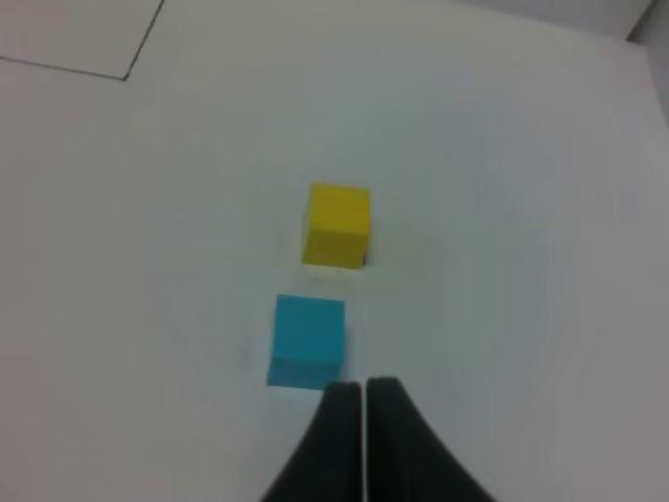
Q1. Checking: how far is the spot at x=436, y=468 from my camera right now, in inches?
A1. ~3.4 inches.

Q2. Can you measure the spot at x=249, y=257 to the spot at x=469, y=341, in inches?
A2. ~6.2 inches.

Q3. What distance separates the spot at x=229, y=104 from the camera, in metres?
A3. ~0.516 metres.

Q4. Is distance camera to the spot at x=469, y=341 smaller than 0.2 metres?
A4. No.

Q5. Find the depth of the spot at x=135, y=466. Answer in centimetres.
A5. ~33.6 centimetres.

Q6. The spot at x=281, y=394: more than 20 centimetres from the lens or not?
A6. Yes.

